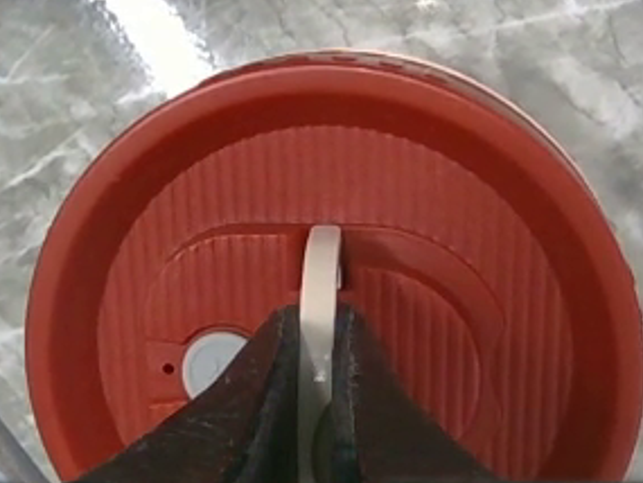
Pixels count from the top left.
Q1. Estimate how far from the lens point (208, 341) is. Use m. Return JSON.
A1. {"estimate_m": 0.17}

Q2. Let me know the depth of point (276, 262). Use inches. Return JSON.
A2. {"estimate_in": 6}

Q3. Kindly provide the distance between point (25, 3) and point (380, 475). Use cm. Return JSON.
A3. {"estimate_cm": 18}

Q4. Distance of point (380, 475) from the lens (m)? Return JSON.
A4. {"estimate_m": 0.08}

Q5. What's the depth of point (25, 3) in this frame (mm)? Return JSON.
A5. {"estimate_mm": 221}

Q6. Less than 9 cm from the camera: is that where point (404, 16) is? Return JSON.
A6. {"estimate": false}

